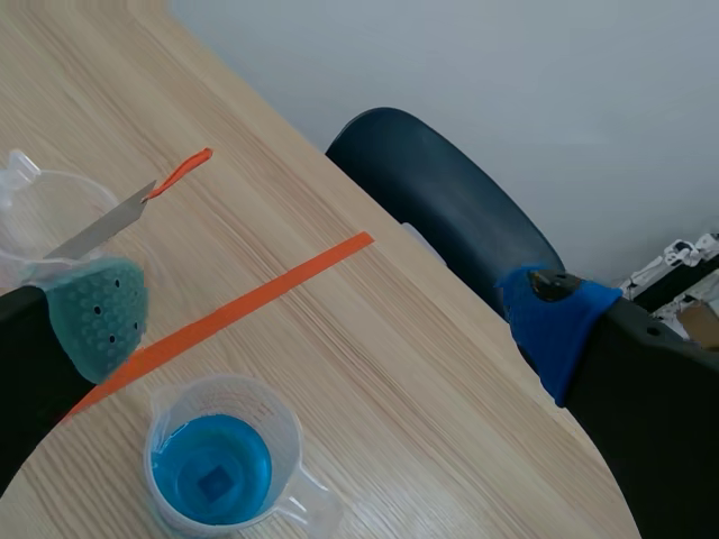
Query: What's the distance from my viewpoint to the spot at pixel 146,368? Round it.
Result: 0.36 m
Query: Is the spot at pixel 613,52 nearer to the camera than the spot at pixel 254,438, or the other way round?
Result: the spot at pixel 254,438
Query: How far apart are the spot at pixel 570,209 and the spot at pixel 254,438 in real space, point to point? Round it.
Result: 1.45 m
Query: Let me know the depth of the spot at pixel 570,209. Round it.
Result: 1.50 m
Query: Please report the distance between the lens and the spot at pixel 288,55. Round it.
Result: 1.11 m
